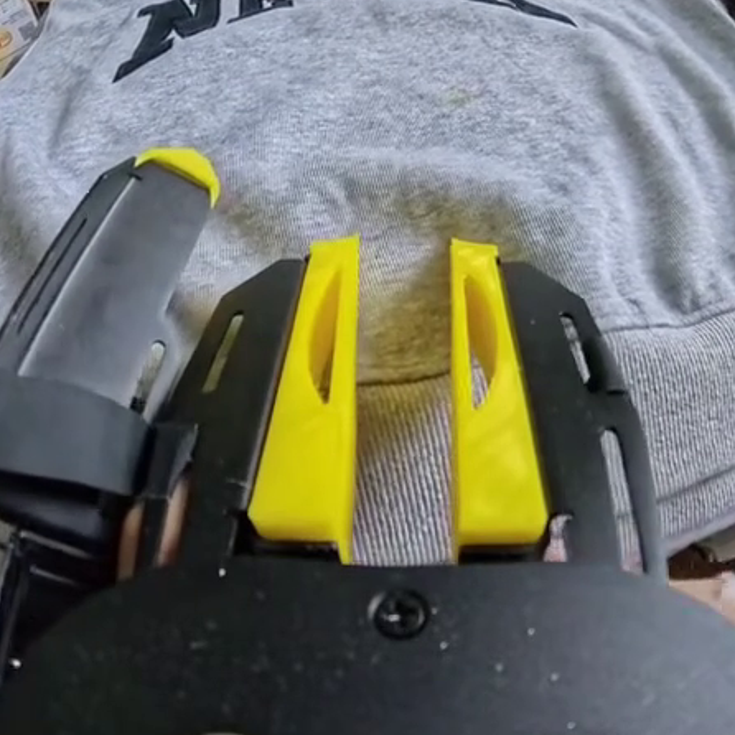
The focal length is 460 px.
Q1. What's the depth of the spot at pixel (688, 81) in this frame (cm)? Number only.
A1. 23.7

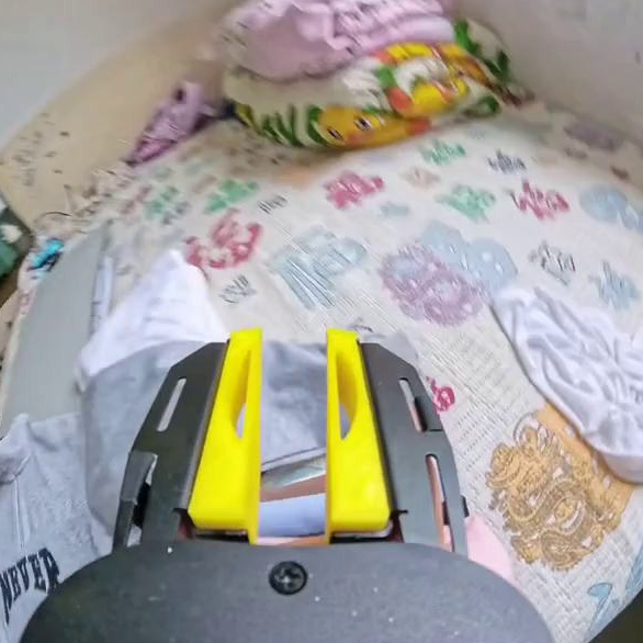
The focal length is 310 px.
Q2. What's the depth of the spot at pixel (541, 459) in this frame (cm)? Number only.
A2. 29.9

